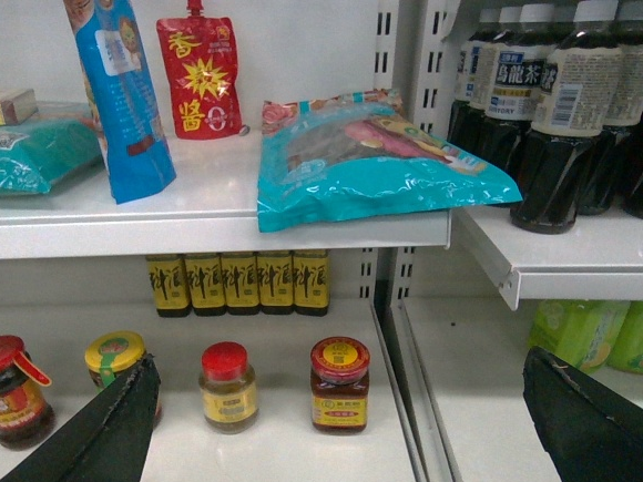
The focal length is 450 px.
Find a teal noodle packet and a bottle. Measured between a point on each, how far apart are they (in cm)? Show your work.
Teal noodle packet: at (344, 157), depth ≈ 37.8 cm
Bottle: at (580, 80), depth ≈ 39.1 cm
Difference in the image plane ≈ 22.4 cm
Depth difference = 39.1 - 37.8 = 1.3 cm
Straight-line distance = √(difference in the image plane² + depth difference²) = √(22.4² + 1.3²) = 22.4 cm
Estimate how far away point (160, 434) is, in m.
0.561
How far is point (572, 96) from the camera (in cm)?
39.9
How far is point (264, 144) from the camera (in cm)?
51.0
